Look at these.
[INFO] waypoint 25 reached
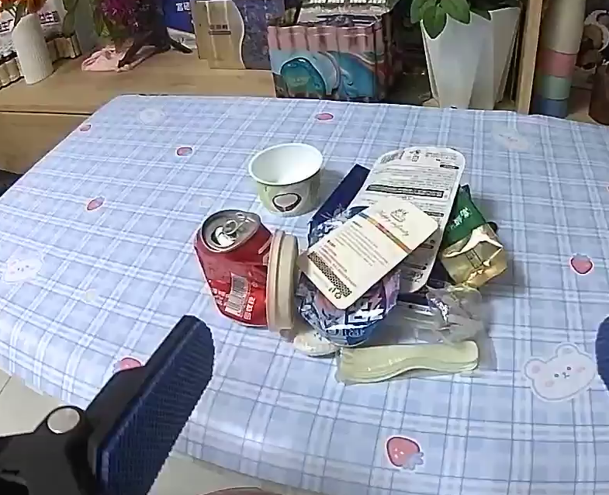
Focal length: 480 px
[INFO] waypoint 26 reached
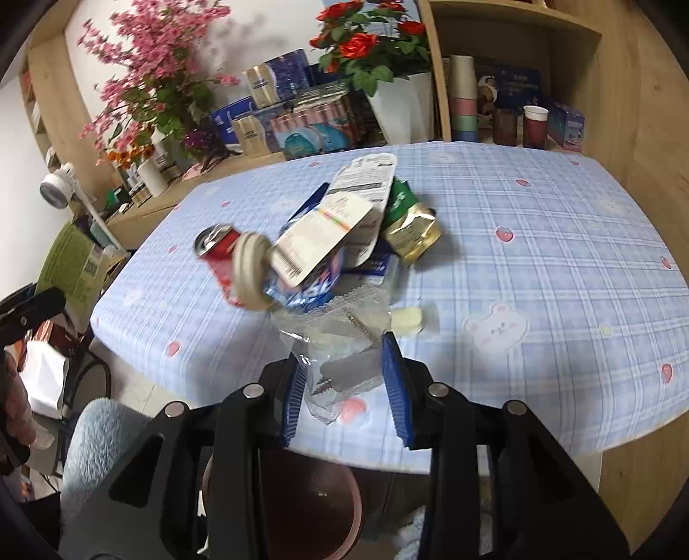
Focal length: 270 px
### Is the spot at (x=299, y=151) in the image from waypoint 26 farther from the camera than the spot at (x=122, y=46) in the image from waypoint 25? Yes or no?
No.

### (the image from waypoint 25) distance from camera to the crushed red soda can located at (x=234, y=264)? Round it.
39 cm.

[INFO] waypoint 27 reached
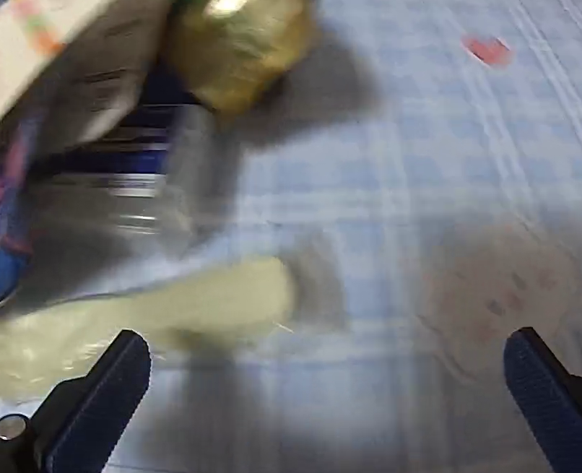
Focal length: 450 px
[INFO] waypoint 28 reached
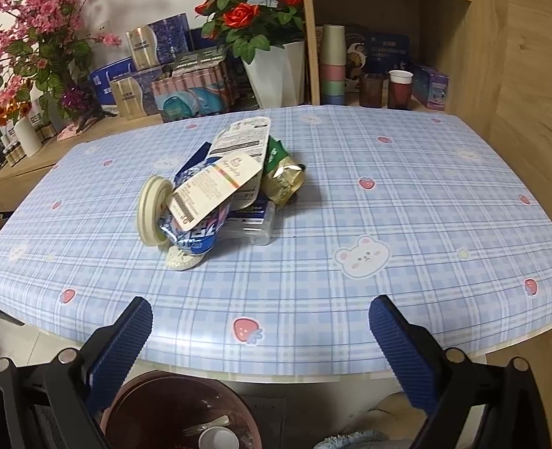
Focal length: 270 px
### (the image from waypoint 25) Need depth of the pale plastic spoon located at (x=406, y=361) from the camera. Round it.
38 cm.

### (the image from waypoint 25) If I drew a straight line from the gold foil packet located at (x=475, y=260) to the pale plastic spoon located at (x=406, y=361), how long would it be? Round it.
11 cm.

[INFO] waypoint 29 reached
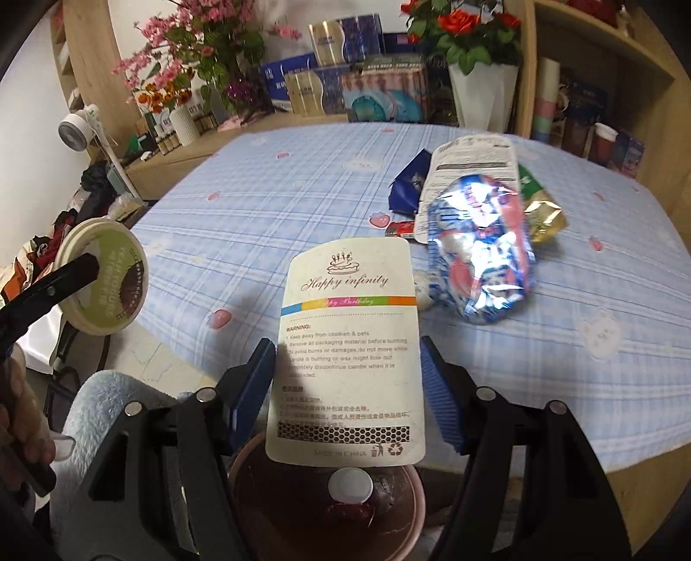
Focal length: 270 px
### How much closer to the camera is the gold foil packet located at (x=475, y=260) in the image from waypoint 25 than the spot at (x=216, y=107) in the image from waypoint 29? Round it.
57 cm.

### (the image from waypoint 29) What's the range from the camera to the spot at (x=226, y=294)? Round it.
27 cm.

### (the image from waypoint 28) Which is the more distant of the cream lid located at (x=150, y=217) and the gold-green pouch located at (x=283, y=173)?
The gold-green pouch.

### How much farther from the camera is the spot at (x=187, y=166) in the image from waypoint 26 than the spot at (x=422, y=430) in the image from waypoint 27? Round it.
99 cm.

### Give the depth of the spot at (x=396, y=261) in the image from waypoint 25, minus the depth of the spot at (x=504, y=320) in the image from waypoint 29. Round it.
18 cm.

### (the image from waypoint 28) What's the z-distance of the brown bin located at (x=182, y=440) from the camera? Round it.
43 cm.

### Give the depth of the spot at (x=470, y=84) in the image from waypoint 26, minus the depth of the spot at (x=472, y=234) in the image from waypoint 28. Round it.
12 cm.

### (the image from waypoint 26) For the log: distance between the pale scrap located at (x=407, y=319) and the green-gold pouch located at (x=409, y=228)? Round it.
9 cm.

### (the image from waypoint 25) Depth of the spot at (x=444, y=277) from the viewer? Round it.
43 cm.

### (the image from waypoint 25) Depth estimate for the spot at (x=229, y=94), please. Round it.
91 cm.

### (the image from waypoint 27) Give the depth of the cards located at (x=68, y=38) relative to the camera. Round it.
10 cm.

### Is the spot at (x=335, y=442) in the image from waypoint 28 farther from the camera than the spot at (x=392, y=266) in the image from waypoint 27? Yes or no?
Yes.

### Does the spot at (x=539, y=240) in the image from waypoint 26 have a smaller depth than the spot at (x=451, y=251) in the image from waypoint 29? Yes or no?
No.

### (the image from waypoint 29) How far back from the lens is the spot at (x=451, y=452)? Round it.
15 cm.

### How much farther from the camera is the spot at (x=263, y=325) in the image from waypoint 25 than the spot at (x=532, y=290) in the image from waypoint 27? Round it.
30 cm.

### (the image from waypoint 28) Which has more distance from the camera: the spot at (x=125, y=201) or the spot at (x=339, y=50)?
The spot at (x=339, y=50).

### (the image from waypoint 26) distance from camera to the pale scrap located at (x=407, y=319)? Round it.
24 cm.

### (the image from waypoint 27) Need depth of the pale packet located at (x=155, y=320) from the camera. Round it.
13 cm.

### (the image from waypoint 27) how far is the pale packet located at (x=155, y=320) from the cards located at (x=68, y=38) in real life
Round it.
9 cm.

